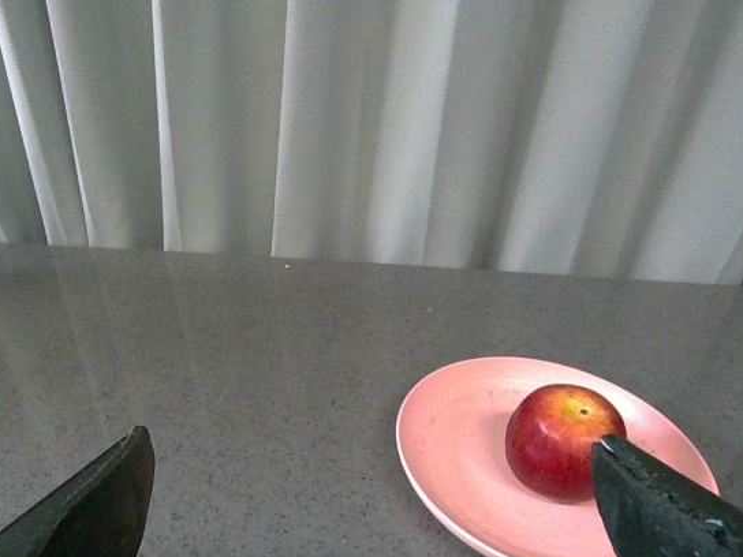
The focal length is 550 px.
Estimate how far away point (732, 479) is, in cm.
40.7
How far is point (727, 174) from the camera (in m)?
0.617
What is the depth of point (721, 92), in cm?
58.1
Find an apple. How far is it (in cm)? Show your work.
Pixel: (553, 429)
Endpoints: (532, 489), (590, 389)
Span in the image = √((590 − 532)² + (489 − 389)²) = 116 px
Real span ≈ 8.1 cm
Distance = focal length × real span ÷ span in the image = 550 × 8.1 ÷ 116 = 38.4 cm
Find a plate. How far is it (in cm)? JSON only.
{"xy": [452, 417], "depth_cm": 45.9}
